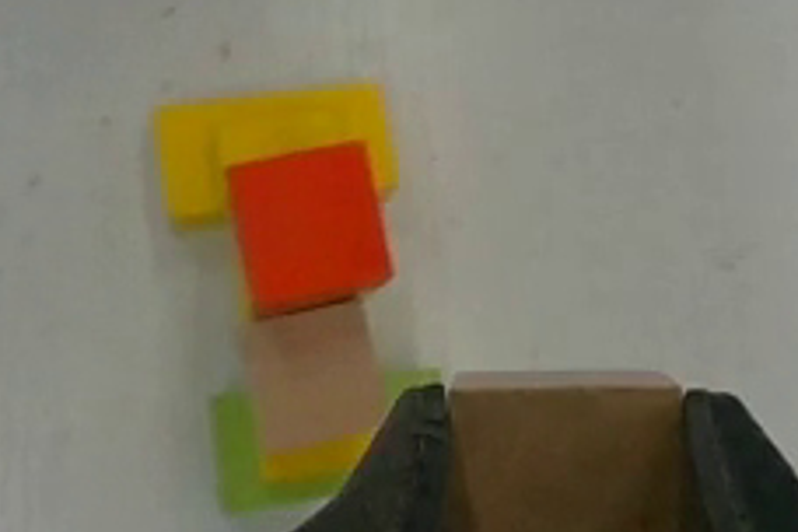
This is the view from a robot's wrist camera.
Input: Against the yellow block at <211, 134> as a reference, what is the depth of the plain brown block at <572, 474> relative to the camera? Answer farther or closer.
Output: closer
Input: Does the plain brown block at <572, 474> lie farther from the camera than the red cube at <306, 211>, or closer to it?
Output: closer
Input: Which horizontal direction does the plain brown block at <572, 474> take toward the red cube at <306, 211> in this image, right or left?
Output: left
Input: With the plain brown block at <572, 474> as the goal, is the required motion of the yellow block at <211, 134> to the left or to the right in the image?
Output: right
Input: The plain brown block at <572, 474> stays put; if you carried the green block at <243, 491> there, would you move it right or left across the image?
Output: right
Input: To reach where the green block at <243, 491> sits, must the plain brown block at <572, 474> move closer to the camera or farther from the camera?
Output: farther
